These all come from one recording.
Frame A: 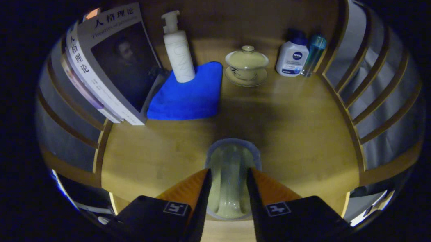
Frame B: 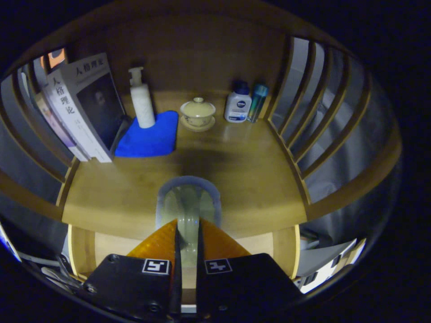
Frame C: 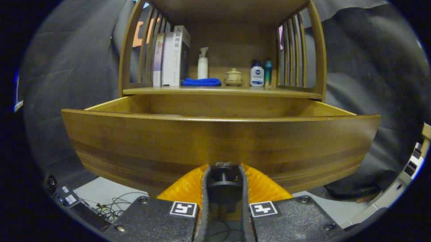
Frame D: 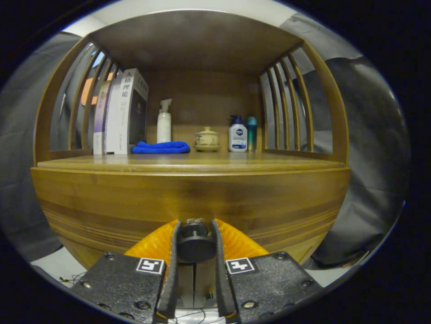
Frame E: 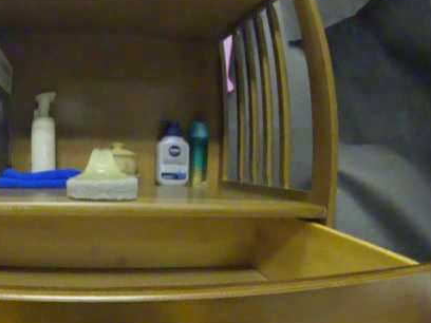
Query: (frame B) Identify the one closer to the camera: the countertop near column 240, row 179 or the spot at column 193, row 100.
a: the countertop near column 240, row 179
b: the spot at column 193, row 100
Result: a: the countertop near column 240, row 179
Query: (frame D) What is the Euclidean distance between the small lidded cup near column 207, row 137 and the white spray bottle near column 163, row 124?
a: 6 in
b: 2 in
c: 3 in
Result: a: 6 in
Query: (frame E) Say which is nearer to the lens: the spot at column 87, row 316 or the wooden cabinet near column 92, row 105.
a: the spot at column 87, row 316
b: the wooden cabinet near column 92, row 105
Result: a: the spot at column 87, row 316
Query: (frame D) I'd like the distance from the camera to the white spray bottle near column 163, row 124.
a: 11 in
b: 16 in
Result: b: 16 in
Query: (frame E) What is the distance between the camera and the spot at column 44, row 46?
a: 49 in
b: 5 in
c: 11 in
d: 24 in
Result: d: 24 in
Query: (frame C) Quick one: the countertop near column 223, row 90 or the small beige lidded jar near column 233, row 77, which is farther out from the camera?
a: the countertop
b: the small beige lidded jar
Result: b: the small beige lidded jar
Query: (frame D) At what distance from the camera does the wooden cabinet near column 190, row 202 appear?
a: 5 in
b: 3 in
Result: a: 5 in
